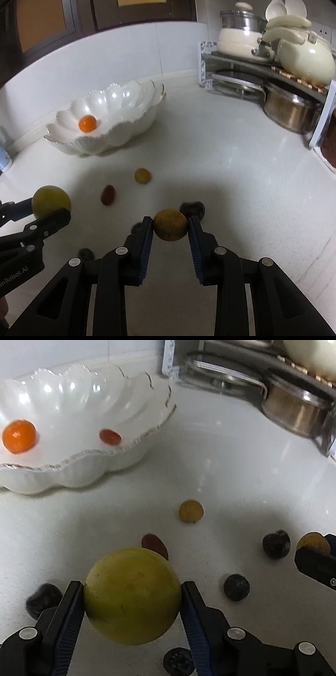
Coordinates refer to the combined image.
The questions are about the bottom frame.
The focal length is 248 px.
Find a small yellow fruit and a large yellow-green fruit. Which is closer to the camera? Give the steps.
Small yellow fruit: at (191, 511), depth ≈ 22.3 cm
Large yellow-green fruit: at (132, 596), depth ≈ 9.5 cm
Compare the depths: 9.5 < 22.3
Closer: large yellow-green fruit
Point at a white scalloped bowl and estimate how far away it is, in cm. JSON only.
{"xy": [70, 475], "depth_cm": 20.1}
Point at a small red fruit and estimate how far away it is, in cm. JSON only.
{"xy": [110, 435], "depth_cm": 29.0}
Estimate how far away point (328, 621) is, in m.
0.17
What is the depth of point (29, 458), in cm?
27.9
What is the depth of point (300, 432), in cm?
37.8
